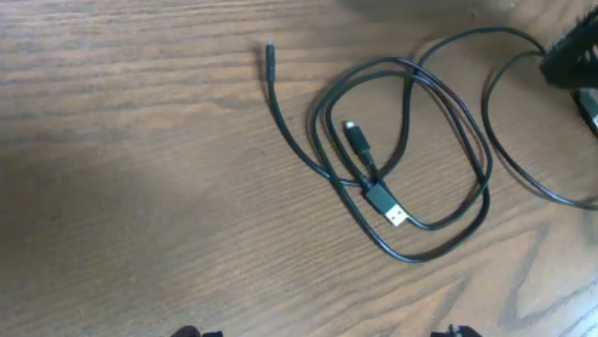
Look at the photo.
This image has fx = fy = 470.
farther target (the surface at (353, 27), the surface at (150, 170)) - the surface at (353, 27)
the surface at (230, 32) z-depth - 36.0 cm
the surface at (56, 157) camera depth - 27.4 cm
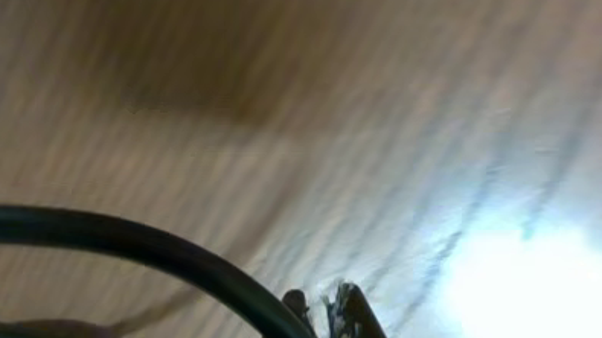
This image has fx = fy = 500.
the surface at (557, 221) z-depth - 14.1 cm
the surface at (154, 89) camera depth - 13.8 cm
